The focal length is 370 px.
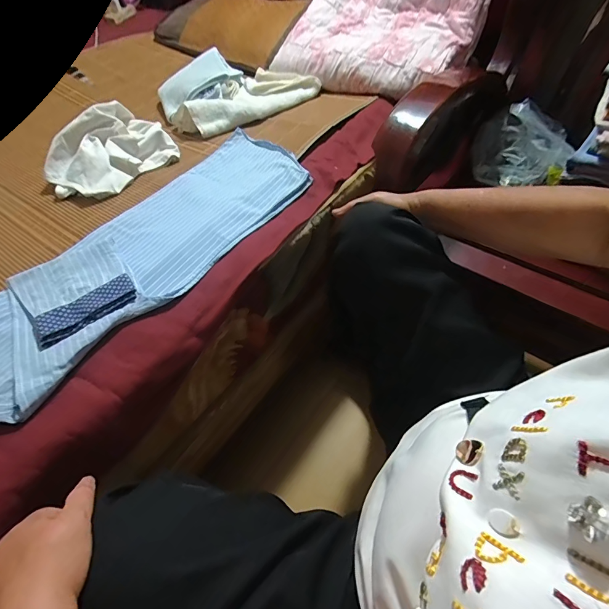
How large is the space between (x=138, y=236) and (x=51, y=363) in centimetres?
24.6

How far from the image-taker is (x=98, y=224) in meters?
0.653

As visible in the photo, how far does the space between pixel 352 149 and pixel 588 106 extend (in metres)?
0.707

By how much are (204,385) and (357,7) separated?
1026mm

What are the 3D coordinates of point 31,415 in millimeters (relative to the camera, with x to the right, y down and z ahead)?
(-314, 128, 420)

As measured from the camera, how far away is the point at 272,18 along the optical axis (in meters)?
1.078

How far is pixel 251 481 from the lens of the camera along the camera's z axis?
2.079ft

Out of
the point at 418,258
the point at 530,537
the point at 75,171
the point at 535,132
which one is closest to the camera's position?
the point at 530,537

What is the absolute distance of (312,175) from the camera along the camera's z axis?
695 millimetres

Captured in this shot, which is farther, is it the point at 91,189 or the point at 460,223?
the point at 91,189

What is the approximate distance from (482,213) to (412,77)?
527mm

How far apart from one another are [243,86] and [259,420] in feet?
2.710

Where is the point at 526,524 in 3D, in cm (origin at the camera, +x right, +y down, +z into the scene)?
(12.4, 12.3, 20.3)

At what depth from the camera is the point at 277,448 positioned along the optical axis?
2.231 ft

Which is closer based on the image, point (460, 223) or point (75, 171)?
point (460, 223)

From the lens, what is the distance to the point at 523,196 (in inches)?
16.23

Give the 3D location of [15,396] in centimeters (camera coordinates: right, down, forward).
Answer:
(-33.3, 10.6, 42.1)

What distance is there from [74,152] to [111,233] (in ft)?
0.866

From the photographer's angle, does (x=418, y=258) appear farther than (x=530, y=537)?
Yes

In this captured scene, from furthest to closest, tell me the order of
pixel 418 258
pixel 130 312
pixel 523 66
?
pixel 523 66 > pixel 130 312 > pixel 418 258

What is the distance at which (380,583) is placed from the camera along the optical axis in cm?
28.7

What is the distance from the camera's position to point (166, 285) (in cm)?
52.3

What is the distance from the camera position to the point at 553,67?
0.902 m
